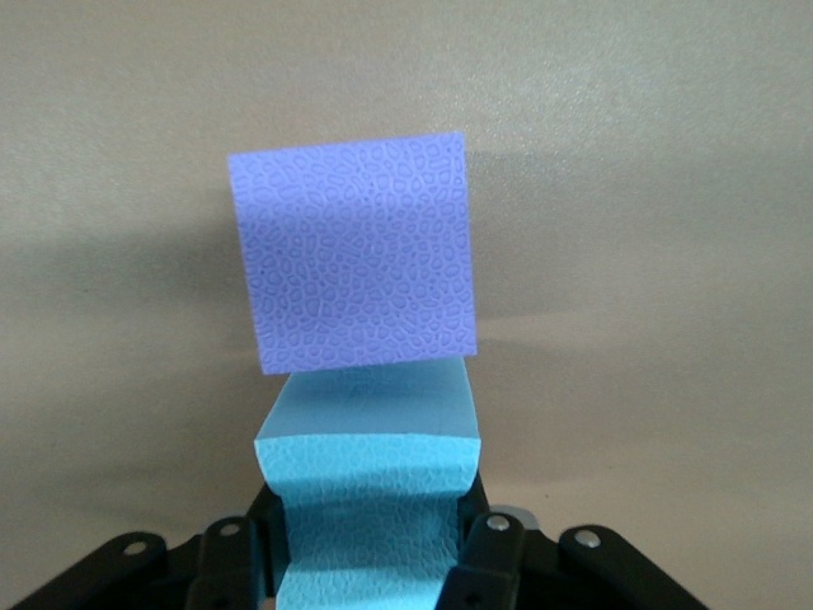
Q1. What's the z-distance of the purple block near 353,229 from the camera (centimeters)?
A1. 11.8 cm

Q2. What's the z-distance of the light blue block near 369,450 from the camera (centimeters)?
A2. 12.8 cm

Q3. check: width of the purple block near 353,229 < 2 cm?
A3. no

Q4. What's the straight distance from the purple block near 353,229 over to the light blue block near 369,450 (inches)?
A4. 2.2 in

